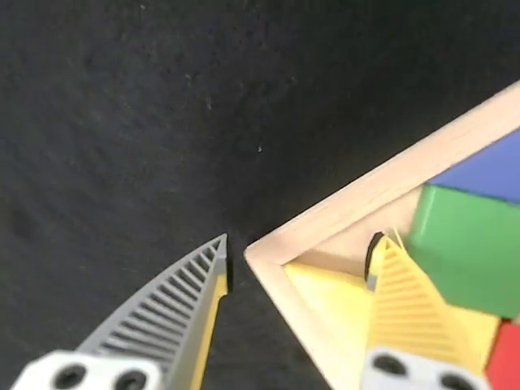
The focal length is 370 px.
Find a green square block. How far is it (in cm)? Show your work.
Position in the image: (463, 241)
Edges: (456, 304), (481, 196)
Apparent size = √((481 − 456)² + (304 − 196)²) = 111 px
Physical size ≈ 3.5 cm
Depth = focal length × physical size ÷ apparent size = 370 × 3.5 ÷ 111 = 11.7 cm
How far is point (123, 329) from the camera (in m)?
0.085
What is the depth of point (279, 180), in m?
0.129
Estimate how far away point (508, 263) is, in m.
0.117
